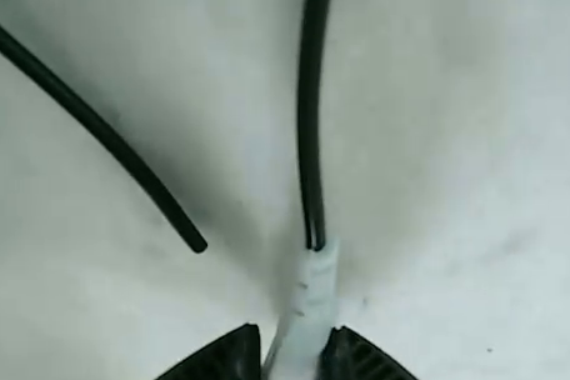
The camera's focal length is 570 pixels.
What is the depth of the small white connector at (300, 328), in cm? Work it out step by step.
Actual size: about 1.1 cm
Edges: (279, 324), (329, 335)
Apparent size = sqrt((329 - 279)^2 + (335 - 324)^2) = 51 px
Distance = focal length * actual size / apparent size = 570 * 1.1 / 51 = 12.3 cm
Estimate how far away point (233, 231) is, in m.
0.120
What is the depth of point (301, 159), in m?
0.099
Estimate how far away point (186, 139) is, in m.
0.104
